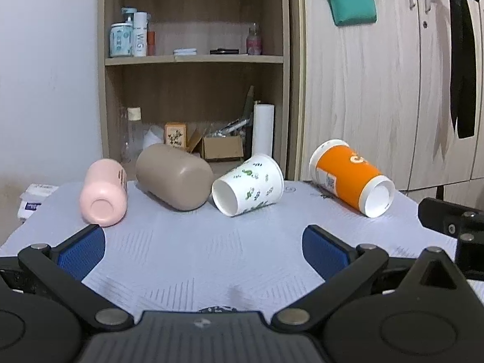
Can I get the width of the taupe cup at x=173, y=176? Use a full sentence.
The real width of the taupe cup at x=173, y=176 is roughly 76 millimeters.
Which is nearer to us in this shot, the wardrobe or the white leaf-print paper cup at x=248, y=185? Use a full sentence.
In the comparison between the wardrobe and the white leaf-print paper cup at x=248, y=185, the closer to the camera is the white leaf-print paper cup.
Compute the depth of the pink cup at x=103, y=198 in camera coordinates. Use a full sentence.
The image puts the pink cup at x=103, y=198 at a depth of 345 millimeters.
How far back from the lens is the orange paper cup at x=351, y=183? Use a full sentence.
Looking through the camera, the orange paper cup at x=351, y=183 is about 392 millimeters away.
